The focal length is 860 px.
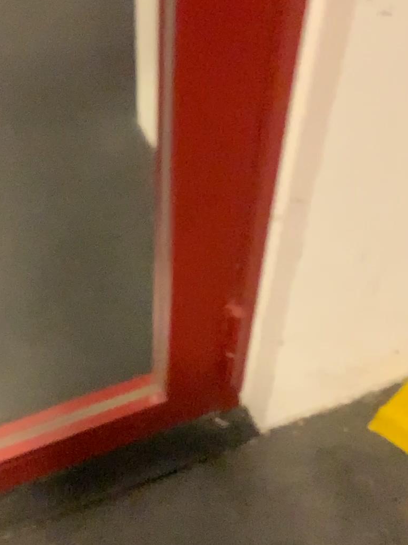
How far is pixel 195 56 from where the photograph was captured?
0.80 meters

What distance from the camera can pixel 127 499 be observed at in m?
1.30

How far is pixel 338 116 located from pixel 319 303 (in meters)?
0.34

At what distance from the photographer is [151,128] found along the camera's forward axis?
140cm

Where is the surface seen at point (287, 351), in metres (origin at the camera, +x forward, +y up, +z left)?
(1.23, -0.11, -0.12)

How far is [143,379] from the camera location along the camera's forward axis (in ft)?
4.31

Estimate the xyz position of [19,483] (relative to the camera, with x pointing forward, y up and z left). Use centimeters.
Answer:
(129, -32, 28)

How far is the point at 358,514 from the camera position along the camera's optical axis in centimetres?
130

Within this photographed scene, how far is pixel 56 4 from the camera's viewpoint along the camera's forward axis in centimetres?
209

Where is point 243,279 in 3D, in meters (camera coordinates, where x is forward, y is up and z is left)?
(1.13, -0.01, -0.05)

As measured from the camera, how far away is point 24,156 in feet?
5.75

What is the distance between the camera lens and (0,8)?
81.3 inches

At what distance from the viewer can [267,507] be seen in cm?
130
